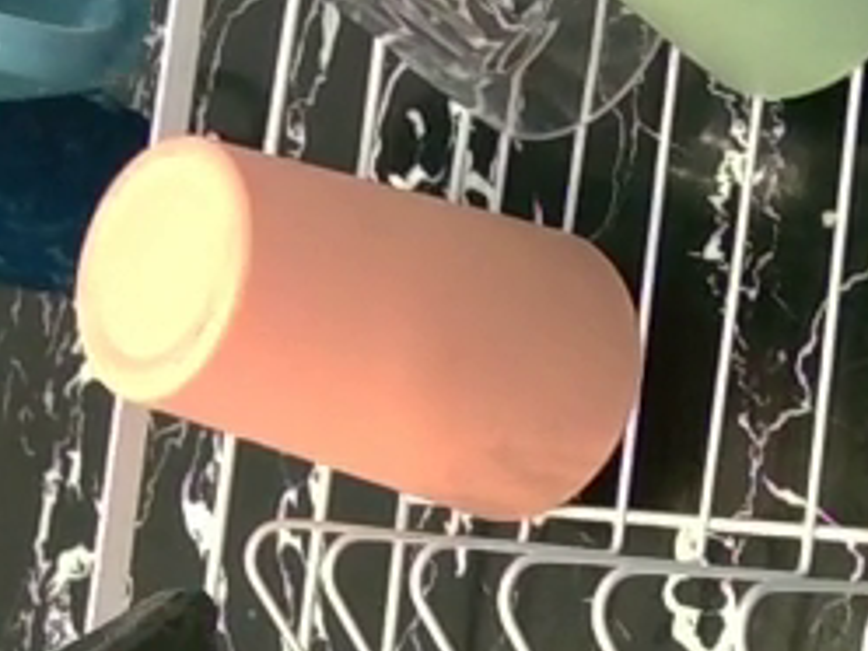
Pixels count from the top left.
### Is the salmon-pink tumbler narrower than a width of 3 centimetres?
no

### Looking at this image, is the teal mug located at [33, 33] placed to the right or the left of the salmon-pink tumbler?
left

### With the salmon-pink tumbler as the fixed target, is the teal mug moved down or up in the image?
down

